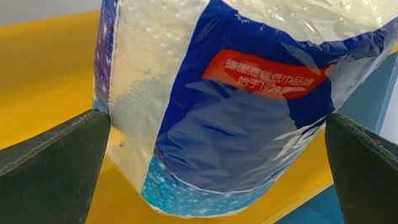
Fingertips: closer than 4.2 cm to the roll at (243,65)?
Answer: no
